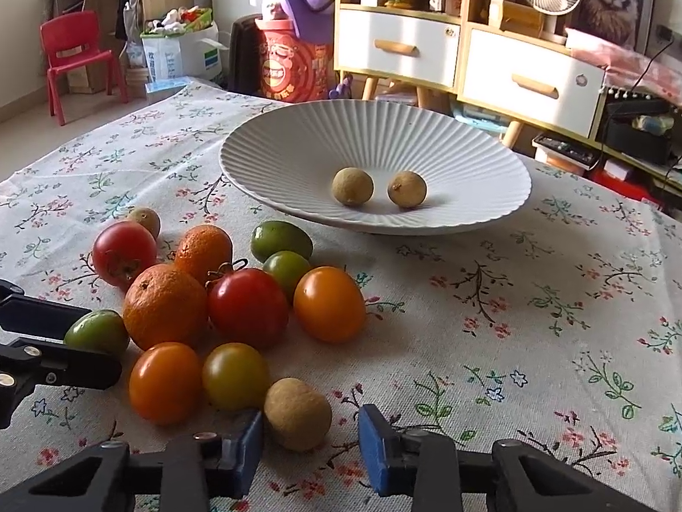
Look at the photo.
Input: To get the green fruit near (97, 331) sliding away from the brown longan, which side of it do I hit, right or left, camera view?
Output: Right.
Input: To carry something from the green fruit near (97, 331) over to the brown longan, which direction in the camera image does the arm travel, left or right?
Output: Right.
